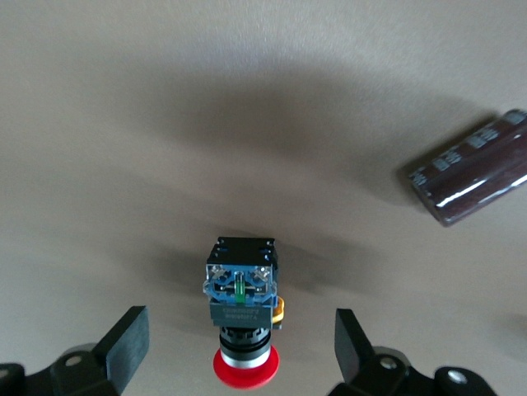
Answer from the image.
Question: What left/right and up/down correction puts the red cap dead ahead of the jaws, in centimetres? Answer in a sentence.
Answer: Before approaching the red cap, the arm must first move 0.4 cm left and 4.2 cm down.

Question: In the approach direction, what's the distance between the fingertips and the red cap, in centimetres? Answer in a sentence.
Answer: In the pointing direction, the distance still to close between the jaws and the red cap is 0.8 cm.

